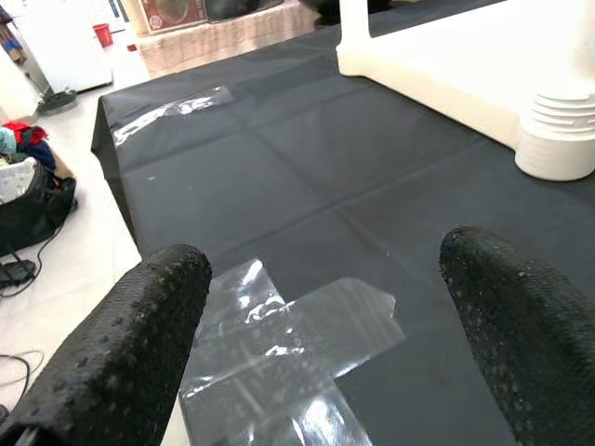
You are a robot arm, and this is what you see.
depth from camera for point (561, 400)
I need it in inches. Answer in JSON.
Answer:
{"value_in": 2.4}
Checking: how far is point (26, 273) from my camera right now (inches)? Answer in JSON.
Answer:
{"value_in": 57.4}
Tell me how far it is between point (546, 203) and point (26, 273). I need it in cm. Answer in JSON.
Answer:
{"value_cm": 173.5}
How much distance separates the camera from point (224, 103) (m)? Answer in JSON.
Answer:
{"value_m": 0.501}
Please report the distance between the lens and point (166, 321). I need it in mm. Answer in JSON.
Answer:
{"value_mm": 72}
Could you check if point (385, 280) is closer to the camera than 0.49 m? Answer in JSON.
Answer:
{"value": true}
